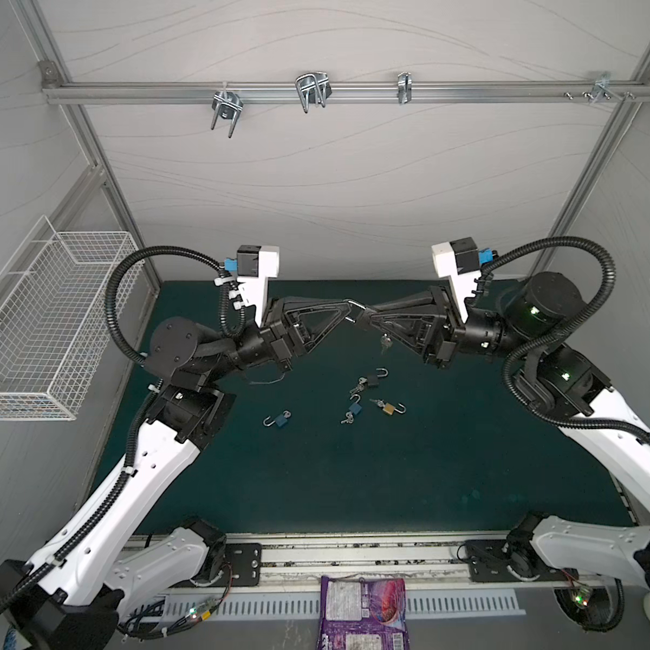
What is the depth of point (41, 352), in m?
0.687
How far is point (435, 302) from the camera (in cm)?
47.8
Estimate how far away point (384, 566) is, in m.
0.765
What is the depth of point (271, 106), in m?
0.865
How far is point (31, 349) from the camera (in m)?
0.691
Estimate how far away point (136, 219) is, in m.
1.084
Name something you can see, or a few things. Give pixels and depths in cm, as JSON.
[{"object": "aluminium base rail", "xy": [287, 560], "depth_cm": 76.5}, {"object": "purple snack bag", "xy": [351, 610], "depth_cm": 68.8}, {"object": "metal ring clamp", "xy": [403, 88], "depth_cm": 79.4}, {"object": "small blue padlock", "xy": [268, 421], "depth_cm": 93.9}, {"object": "white cable duct", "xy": [235, 608], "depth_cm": 71.3}, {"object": "aluminium top rail", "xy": [52, 90], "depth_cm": 78.2}]
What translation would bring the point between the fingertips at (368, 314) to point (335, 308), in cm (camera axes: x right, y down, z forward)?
-4.2, -0.7, -1.4
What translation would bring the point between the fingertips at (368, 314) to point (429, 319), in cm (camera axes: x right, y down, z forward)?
6.8, 0.6, -3.3
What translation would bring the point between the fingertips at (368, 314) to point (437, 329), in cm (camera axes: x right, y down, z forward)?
7.9, 1.8, -2.7
